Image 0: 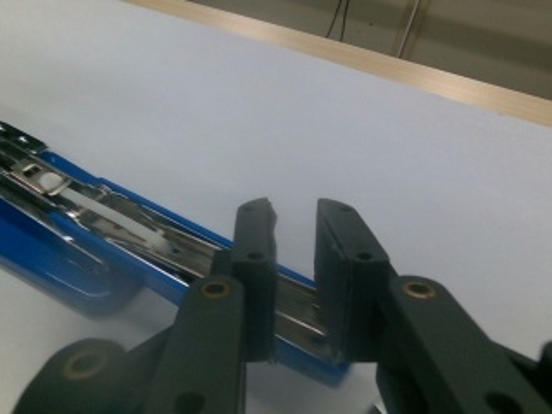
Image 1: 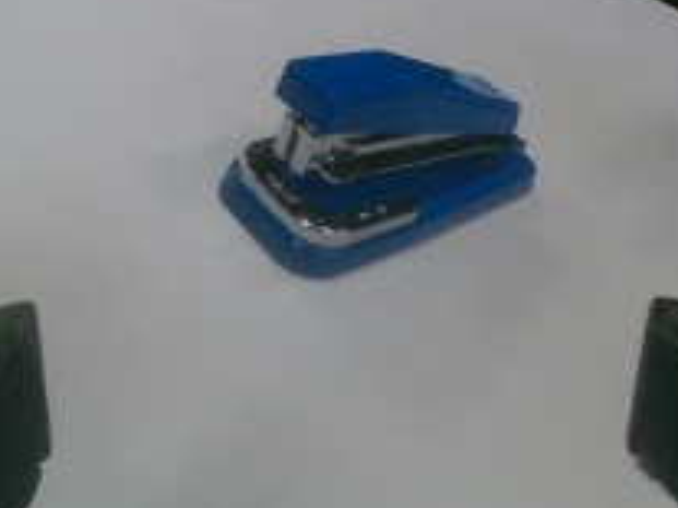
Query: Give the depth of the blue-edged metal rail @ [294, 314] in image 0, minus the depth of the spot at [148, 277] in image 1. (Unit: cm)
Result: -12.1 cm
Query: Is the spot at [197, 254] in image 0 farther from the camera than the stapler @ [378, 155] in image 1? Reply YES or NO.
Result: NO
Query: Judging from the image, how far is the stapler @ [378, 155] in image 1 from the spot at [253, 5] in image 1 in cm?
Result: ~16.9 cm
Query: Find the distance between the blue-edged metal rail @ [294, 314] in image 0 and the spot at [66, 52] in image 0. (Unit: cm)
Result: ~29.3 cm
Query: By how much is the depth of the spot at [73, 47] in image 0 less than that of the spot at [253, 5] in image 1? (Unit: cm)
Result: 8.6 cm
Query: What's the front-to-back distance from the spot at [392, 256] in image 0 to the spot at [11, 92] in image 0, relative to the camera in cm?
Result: ~5.9 cm
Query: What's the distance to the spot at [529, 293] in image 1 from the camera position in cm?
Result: ~26.1 cm
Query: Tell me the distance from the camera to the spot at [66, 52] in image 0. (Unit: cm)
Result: ~28.2 cm
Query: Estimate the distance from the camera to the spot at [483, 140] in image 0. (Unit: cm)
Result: ~25.5 cm
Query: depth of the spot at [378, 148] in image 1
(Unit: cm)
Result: ~24.8 cm
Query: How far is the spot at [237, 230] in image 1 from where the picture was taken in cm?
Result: ~24.0 cm
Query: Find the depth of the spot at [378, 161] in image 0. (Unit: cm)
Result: ~22.7 cm
